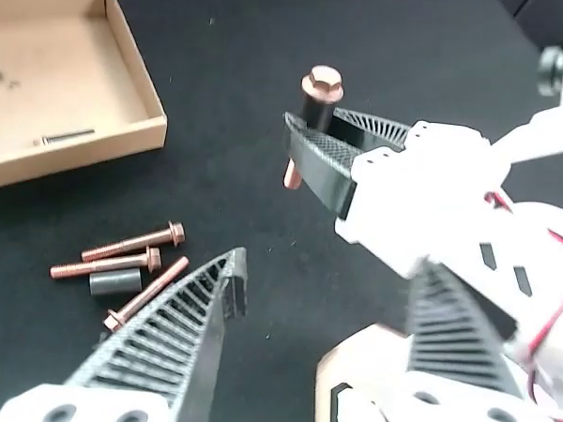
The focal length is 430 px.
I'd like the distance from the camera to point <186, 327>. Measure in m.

0.095 meters

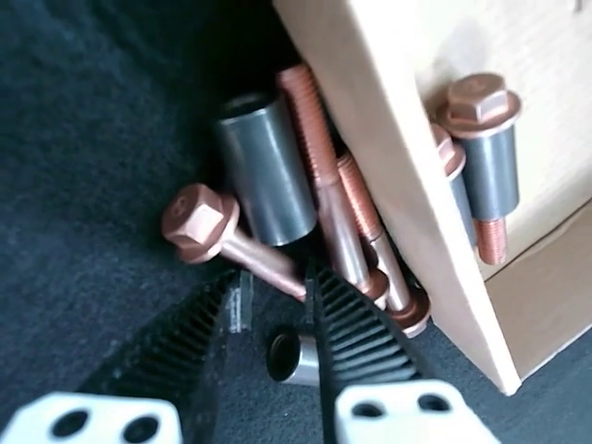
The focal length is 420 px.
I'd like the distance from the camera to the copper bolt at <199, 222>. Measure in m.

0.110 meters

